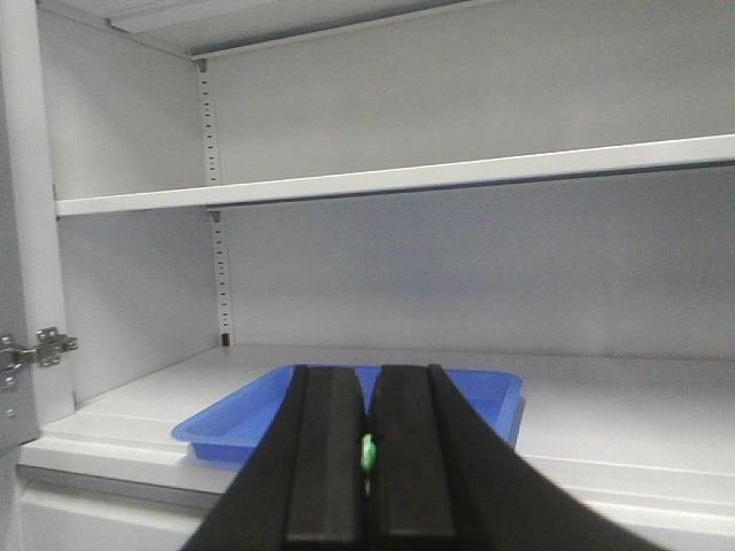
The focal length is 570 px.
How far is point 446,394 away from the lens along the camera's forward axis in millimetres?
105

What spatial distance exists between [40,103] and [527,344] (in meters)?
0.740

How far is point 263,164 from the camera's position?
1.008 metres

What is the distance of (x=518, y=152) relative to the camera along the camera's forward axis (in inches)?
32.94

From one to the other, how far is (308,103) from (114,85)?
0.299 metres

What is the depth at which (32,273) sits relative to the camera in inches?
27.15

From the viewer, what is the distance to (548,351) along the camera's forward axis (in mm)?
851

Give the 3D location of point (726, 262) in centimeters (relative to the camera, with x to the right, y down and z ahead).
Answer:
(47.3, 0.4, 75.1)

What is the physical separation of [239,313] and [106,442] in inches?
16.19

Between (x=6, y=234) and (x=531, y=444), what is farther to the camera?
(x=6, y=234)

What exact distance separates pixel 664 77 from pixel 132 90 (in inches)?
30.21

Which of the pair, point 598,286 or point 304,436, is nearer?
point 304,436

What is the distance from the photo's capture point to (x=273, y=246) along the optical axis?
1013 millimetres

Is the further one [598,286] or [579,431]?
[598,286]

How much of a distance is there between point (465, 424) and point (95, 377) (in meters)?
0.837

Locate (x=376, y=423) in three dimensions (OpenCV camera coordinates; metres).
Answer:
(0.002, 0.028, 0.096)

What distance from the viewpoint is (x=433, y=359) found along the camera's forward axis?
83.5 centimetres

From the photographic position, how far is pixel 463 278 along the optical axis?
890 millimetres

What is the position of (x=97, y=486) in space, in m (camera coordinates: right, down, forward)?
(-0.299, 0.252, 0.634)

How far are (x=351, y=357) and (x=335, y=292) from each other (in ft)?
0.444

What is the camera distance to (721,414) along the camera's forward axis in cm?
58.8

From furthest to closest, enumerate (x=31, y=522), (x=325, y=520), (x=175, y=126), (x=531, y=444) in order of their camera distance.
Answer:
(x=175, y=126) > (x=31, y=522) > (x=531, y=444) > (x=325, y=520)

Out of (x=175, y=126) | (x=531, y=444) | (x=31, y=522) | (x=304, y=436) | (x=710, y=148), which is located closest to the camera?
(x=304, y=436)
